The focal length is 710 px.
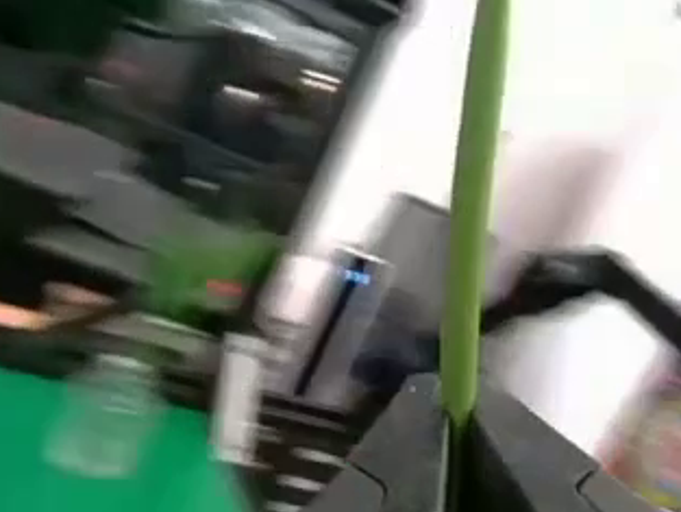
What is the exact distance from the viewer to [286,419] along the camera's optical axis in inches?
38.59

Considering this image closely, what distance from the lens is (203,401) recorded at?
90.3 cm

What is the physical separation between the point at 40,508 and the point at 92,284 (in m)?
0.54

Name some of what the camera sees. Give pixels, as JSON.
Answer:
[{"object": "thin green stem", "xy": [473, 173]}]

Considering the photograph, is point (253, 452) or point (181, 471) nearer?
point (181, 471)

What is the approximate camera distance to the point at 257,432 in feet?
3.09

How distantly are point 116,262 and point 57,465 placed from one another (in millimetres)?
480

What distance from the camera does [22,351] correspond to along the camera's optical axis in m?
0.80

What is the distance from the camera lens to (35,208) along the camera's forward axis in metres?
1.10

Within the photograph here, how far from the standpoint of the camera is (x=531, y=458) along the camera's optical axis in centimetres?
7.4

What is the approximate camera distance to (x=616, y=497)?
0.212 feet

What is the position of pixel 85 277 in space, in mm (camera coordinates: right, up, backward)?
(-379, -34, -1082)

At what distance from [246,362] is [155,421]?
13.0 cm

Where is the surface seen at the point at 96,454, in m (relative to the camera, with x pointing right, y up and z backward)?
(-0.229, -0.188, -0.674)

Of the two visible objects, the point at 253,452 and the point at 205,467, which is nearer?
the point at 205,467

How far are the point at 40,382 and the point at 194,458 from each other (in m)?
0.19

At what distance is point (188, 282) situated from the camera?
0.60 m
